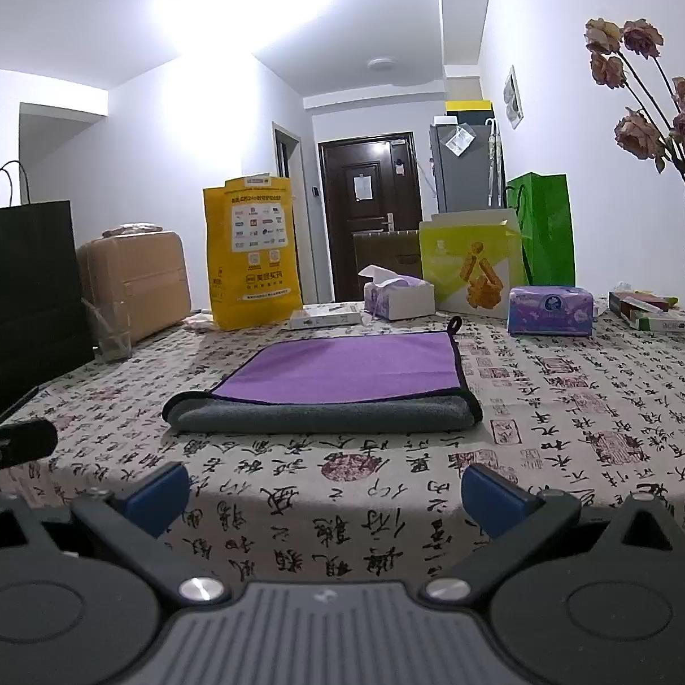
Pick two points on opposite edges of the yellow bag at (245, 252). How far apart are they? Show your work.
Real span ~ 18.9 cm
Endpoints: (207, 256), (295, 247)
Span in the image = sqrt((295 - 207)**2 + (256 - 247)**2) = 88 px
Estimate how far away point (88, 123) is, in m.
2.96
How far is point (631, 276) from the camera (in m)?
0.98
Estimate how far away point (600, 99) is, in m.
0.90
